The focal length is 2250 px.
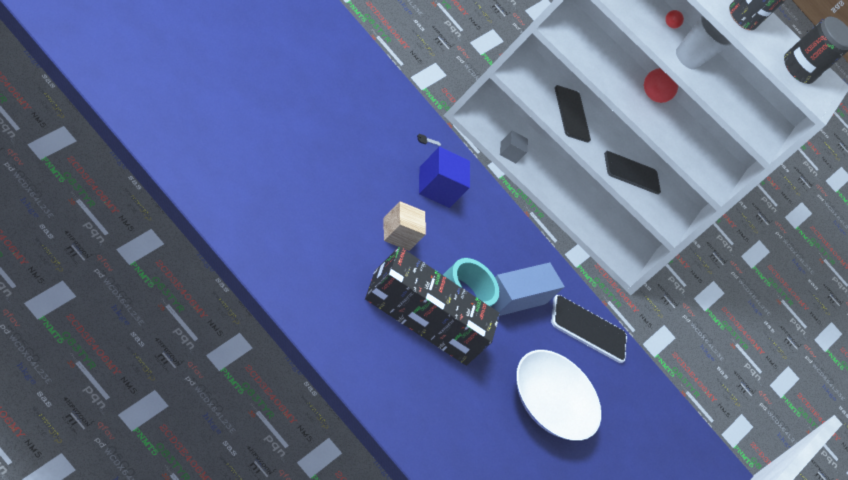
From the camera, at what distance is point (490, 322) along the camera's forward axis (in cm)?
362.1

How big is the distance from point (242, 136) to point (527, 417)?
649mm

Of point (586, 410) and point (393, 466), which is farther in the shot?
point (586, 410)

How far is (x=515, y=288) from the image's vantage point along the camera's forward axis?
373.6 cm

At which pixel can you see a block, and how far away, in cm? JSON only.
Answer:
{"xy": [526, 288], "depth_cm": 375.3}

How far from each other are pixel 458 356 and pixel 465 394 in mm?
67

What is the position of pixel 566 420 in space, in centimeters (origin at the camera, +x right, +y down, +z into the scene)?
(23.4, 29.7, 370.2)

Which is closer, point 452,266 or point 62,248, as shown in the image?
point 452,266

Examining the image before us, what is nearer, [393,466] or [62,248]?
[393,466]

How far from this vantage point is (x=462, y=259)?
12.180ft

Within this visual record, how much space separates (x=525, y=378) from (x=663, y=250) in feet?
4.68

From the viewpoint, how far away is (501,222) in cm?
390.5

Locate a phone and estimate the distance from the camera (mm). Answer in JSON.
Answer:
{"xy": [589, 328], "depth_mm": 3864}

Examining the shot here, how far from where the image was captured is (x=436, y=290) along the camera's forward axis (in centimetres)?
359.0

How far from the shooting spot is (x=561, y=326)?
12.548ft

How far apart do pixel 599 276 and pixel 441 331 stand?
145.9 cm

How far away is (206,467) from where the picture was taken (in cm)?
404.9

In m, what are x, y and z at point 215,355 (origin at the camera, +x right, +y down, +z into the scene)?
(-0.390, 0.216, 4.217)

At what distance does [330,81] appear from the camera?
3857 mm
